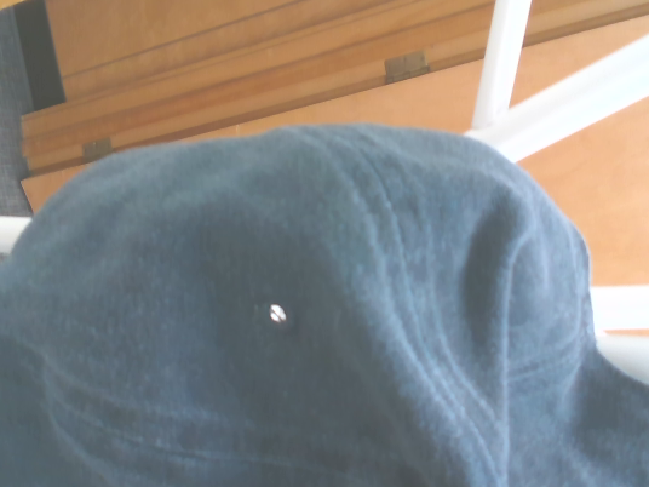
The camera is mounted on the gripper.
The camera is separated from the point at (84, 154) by 167.8 centimetres.
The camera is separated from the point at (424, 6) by 140.9 centimetres.
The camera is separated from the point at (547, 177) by 139.5 centimetres.
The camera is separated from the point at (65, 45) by 168.6 centimetres.
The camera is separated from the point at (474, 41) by 138.0 centimetres.
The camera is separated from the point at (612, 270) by 137.9 centimetres.
